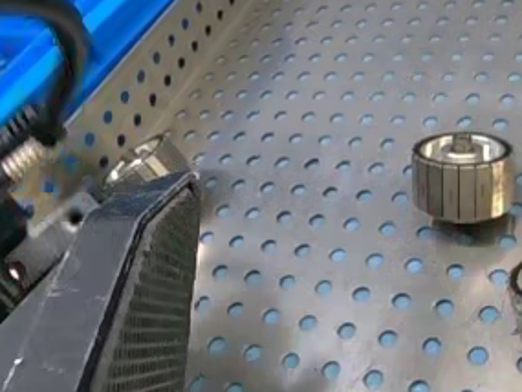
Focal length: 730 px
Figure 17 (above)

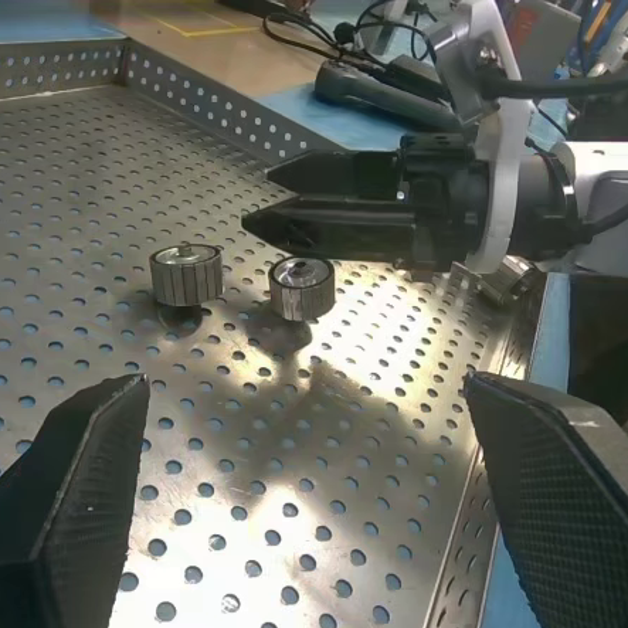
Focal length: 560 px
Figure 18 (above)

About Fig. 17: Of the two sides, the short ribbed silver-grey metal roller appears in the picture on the right.
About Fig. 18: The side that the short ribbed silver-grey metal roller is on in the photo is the left.
